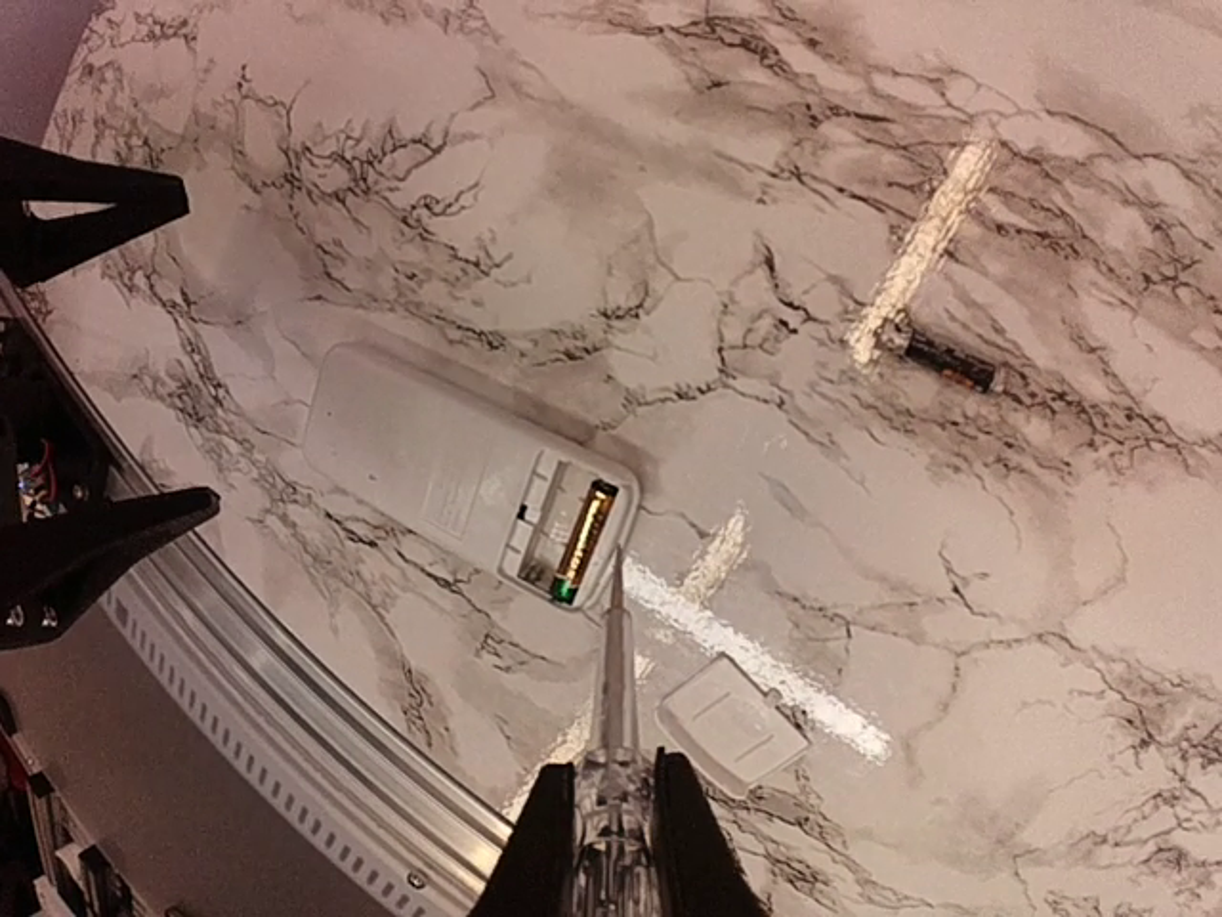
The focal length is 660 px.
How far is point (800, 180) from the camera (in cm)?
18.9
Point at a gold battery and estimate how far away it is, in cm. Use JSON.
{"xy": [600, 497], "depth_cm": 21.1}
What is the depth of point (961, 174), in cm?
17.1
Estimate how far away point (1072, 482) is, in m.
0.171
